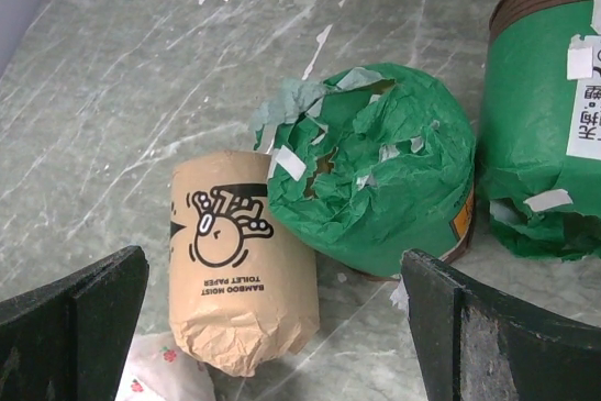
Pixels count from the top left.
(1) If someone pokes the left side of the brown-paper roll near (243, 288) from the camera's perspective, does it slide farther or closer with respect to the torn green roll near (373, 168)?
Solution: closer
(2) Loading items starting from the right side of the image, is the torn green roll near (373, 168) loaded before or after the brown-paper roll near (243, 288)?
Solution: before
